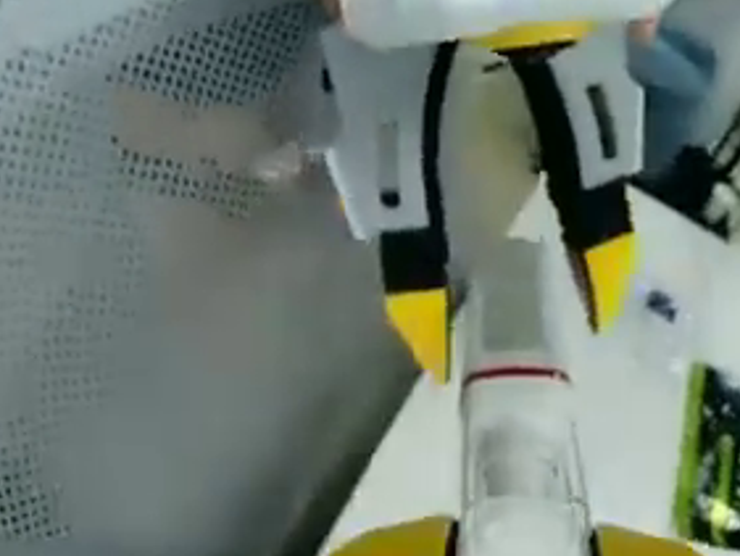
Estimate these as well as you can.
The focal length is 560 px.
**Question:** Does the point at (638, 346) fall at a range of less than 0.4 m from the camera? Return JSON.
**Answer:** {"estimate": true}

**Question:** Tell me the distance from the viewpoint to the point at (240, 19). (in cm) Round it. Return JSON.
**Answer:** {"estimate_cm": 18}

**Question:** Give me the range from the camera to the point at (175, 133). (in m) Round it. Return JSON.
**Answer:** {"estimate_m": 0.18}

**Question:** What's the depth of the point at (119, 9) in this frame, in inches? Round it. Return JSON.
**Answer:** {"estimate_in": 6}

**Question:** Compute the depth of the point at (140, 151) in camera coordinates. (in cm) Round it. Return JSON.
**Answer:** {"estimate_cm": 17}

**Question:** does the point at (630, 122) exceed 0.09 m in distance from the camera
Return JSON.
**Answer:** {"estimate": true}

